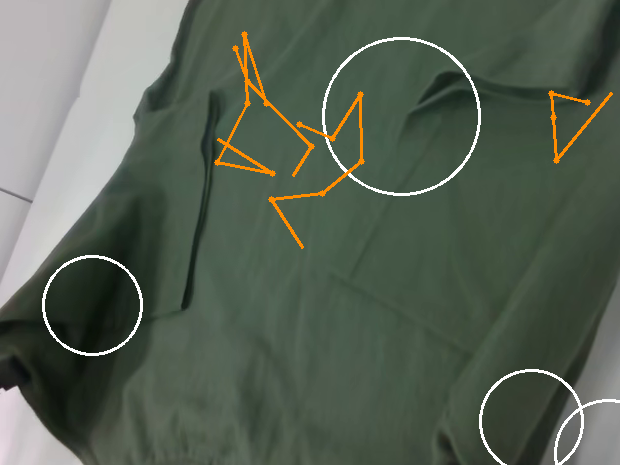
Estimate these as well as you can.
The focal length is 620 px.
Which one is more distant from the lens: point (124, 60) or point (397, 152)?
point (124, 60)

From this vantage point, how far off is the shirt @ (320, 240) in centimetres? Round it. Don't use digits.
thirty-three centimetres

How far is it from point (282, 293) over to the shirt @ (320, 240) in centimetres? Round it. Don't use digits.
four centimetres

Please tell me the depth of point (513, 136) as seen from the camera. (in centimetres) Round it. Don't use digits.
twenty-six centimetres

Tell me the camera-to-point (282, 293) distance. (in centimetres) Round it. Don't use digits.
thirty-four centimetres

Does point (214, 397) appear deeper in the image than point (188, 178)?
no

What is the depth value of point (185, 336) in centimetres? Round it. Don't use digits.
forty centimetres

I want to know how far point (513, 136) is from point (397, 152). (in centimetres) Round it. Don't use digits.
seven centimetres

